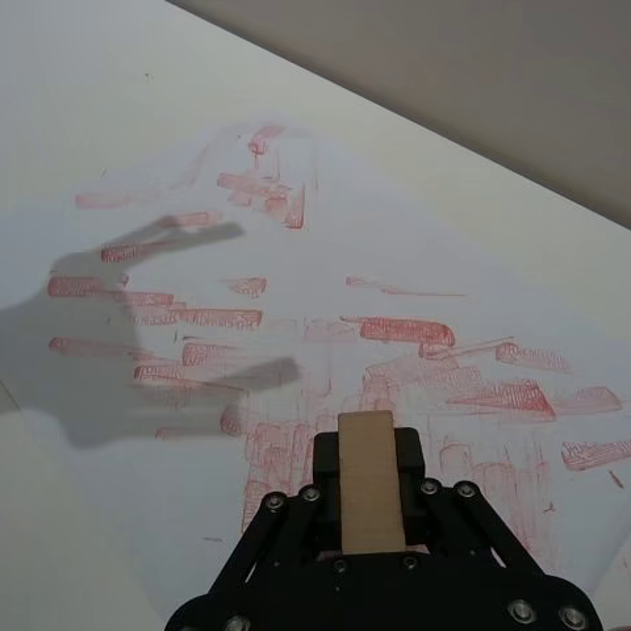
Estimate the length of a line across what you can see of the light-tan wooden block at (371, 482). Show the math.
Physical span: about 1.7 cm
Endpoints: (339, 485), (398, 480)
Span in the image = sqrt((398 - 339)^2 + (485 - 480)^2) = 59 px
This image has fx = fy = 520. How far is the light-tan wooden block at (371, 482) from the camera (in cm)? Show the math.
Depth = focal length * physical span / span in the image = 520 * 1.7 / 59 = 15.0 cm
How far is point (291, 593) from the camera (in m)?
0.102
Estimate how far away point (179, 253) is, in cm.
24.8
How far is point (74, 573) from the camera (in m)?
0.159
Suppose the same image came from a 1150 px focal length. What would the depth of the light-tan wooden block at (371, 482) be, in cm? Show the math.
Depth = focal length * physical span / span in the image = 1150 * 1.7 / 59 = 33.1 cm
